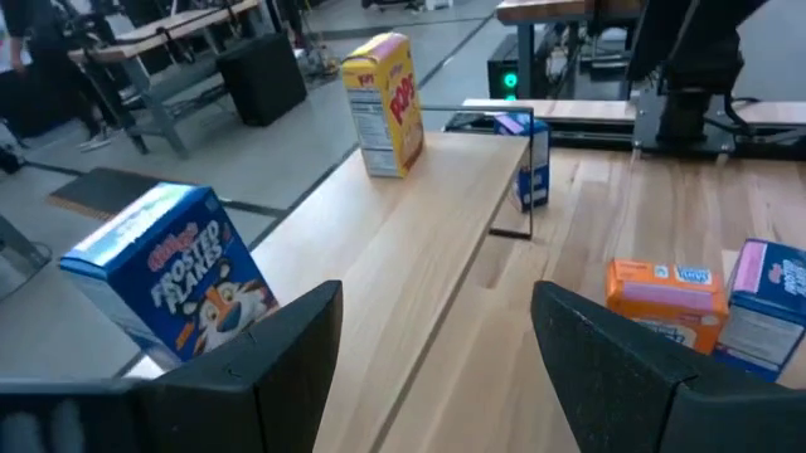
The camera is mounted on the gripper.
Please, the length of the yellow box?
A. 20.5 centimetres B. 13.4 centimetres C. 8.8 centimetres D. 5.8 centimetres
B

Say the depth of the yellow box.
A. 12.5 centimetres B. 21.6 centimetres C. 37.2 centimetres
C

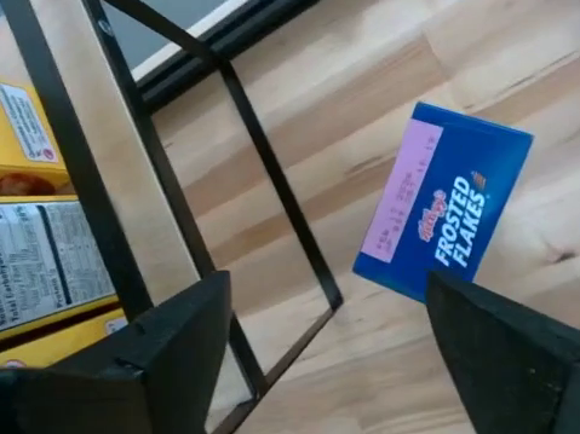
Please, the length of the box?
A. 2.7 centimetres B. 11.4 centimetres C. 4.4 centimetres D. 7.1 centimetres
D

Say the depth of the box.
A. 8.6 centimetres B. 14.5 centimetres C. 5.0 centimetres
B

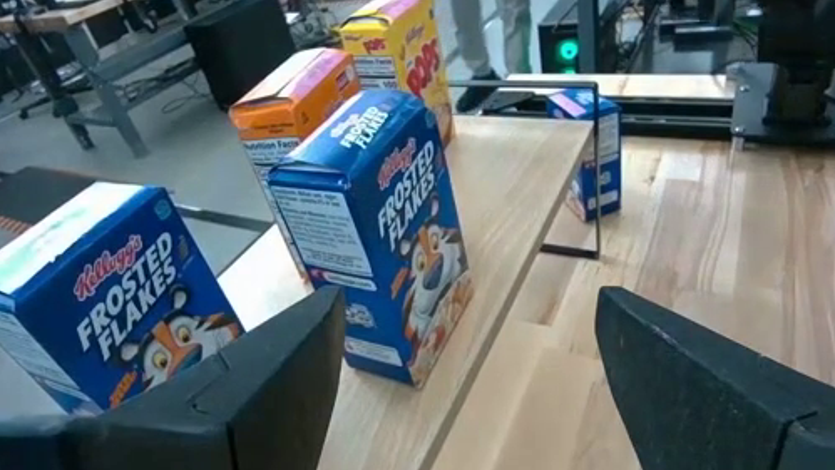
Say the depth of the table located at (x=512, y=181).
A. 17.9 centimetres B. 26.6 centimetres C. 39.5 centimetres D. 58.6 centimetres
C

